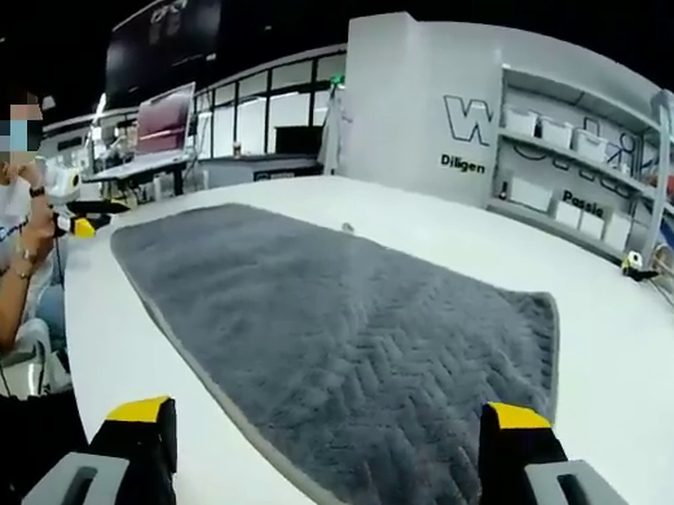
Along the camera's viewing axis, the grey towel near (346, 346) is 8 in out.
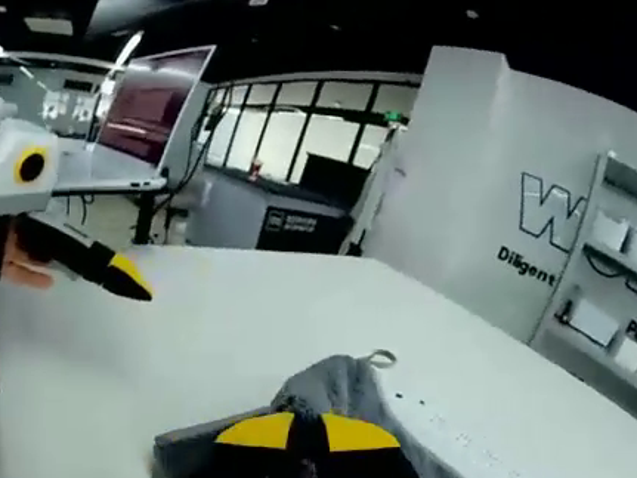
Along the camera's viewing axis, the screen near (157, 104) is 19 in out.
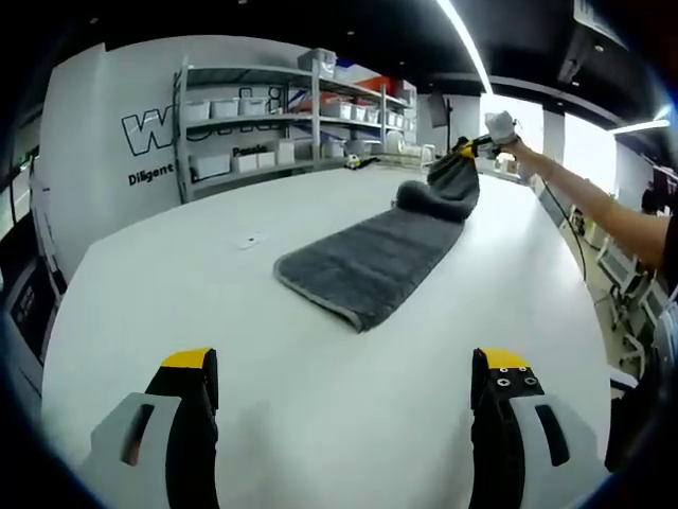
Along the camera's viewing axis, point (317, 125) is 89 in out.
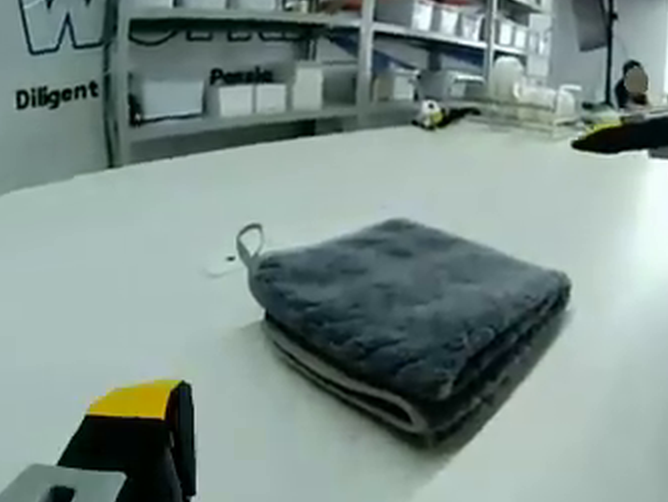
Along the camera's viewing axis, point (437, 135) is 48 in out.
